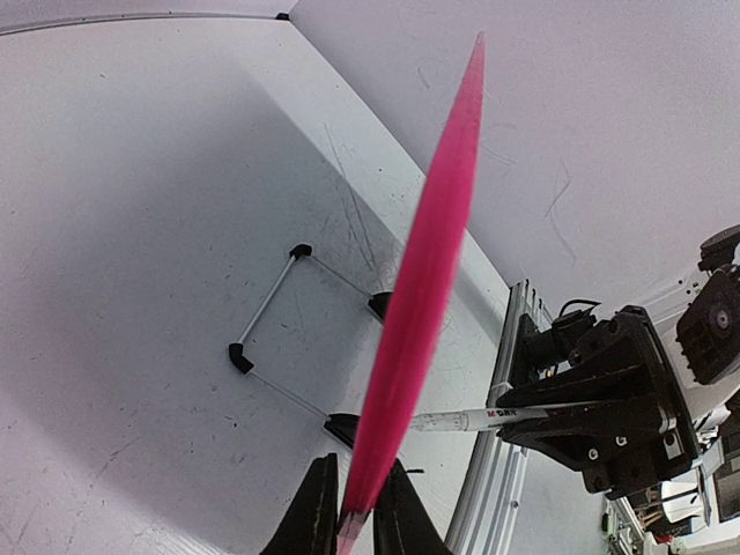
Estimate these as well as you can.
(1) Would the pink blade at (420,300) need a longer hook than the white marker at (479,419) to pull it in to the camera?
Solution: no
(2) If the gripper ignored the item closer to the image's top edge, which of the white marker at (479,419) or the pink blade at (420,300) would it pick?
Solution: the white marker
(3) If you ran a tape measure from the lens to each object, which of the pink blade at (420,300) or the white marker at (479,419) would give the smaller reading?
Solution: the pink blade
